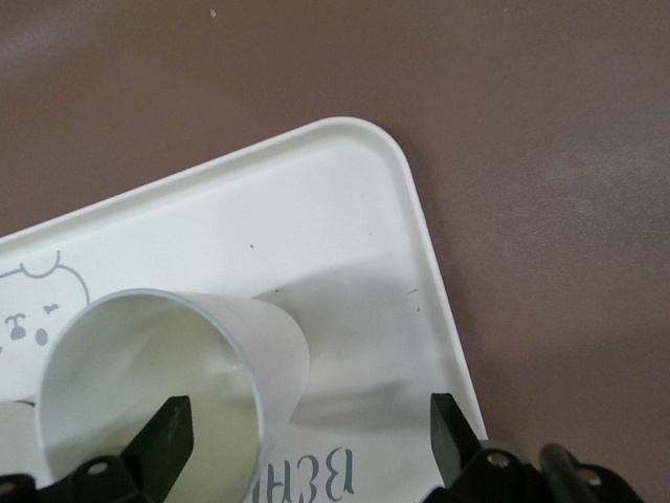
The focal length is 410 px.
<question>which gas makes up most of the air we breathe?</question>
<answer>nitrogen</answer>
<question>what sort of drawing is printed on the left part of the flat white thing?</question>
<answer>it's a simple grey line drawing of a cute animal face.</answer>
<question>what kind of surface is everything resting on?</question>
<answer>a smooth brown surface</answer>
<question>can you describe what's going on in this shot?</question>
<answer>a white cup is lying on its side on a white tray with rounded corners, and the tray sits on a brown surface. two black gripper fingers reach in from the bottom edge. part of another pale object is just visible at the lower left.</answer>
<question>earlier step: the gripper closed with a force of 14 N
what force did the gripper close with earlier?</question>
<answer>14 N</answer>
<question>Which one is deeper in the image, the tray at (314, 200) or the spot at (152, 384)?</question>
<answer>tray at (314, 200)</answer>
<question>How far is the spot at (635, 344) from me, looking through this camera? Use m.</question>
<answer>0.167</answer>
